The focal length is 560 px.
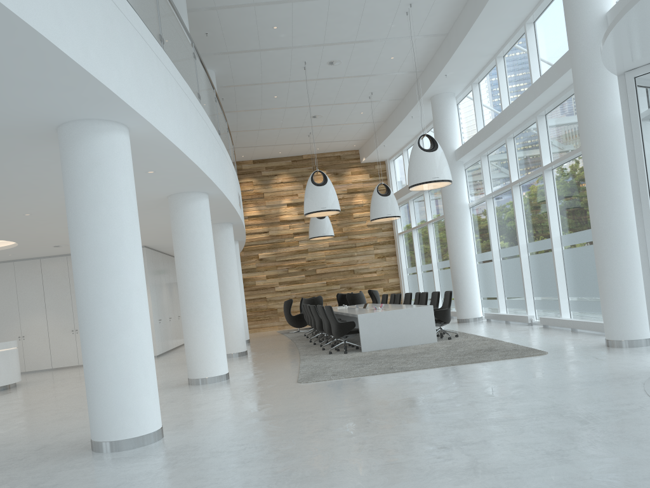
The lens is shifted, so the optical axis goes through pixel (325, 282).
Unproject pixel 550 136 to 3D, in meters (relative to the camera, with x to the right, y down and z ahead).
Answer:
(4.42, -2.87, 11.07)

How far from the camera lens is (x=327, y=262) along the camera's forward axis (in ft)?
72.6

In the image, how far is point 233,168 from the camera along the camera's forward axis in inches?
480

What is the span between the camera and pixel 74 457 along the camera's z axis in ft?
16.9

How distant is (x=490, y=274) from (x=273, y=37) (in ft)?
26.2

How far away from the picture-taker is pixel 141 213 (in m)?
10.5

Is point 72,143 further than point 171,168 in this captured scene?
No

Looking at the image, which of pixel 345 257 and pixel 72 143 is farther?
pixel 345 257

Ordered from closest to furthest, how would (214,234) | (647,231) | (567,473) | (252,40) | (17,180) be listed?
(567,473) < (647,231) < (17,180) < (252,40) < (214,234)

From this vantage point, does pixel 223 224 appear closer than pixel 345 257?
Yes

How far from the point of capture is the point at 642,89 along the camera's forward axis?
5726mm

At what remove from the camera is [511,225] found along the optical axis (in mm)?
13391

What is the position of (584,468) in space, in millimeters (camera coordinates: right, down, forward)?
(1565, 1116, 3389)

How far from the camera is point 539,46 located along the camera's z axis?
11.1 metres

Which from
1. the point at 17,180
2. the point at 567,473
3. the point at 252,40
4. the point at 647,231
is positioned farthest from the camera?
the point at 252,40

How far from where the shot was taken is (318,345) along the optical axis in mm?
13121

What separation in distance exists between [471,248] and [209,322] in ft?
27.6

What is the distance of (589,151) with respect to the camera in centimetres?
791

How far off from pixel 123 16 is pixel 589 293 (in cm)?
878

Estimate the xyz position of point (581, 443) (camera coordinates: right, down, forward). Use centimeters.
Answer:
(176, 110, 386)

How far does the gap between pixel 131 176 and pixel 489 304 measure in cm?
1177

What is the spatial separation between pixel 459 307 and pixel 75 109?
11838 mm

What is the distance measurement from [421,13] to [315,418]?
30.7ft
